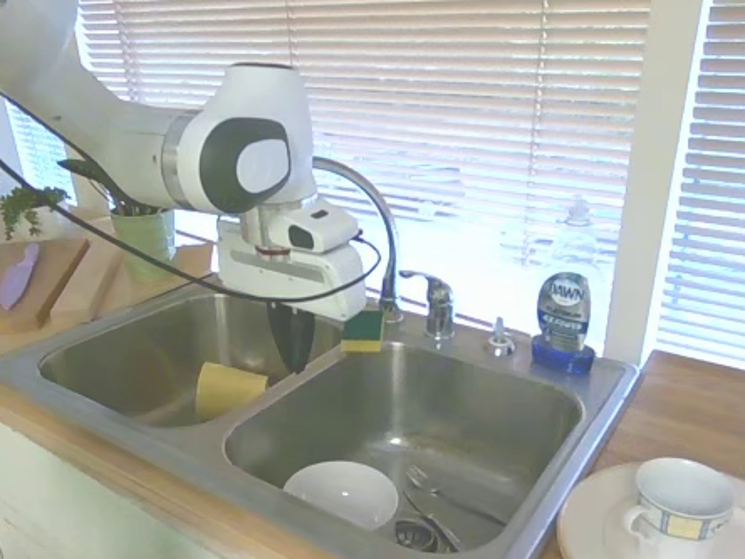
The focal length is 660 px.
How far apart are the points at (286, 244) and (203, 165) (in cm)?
13.7
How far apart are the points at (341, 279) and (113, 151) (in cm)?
24.4
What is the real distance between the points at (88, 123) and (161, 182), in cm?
7.8
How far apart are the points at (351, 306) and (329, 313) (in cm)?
2.7
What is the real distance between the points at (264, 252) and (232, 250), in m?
0.076
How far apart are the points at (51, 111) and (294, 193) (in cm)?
22.8
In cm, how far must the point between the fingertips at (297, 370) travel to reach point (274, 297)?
10.4
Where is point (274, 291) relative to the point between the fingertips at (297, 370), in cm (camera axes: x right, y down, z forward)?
-2.0, -9.3, -6.1
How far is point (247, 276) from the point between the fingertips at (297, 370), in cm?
13.0
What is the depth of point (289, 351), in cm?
79.2
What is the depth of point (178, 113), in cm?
59.6
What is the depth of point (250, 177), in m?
0.585
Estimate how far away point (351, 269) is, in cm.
68.0
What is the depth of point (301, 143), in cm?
65.0
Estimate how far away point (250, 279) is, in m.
0.761
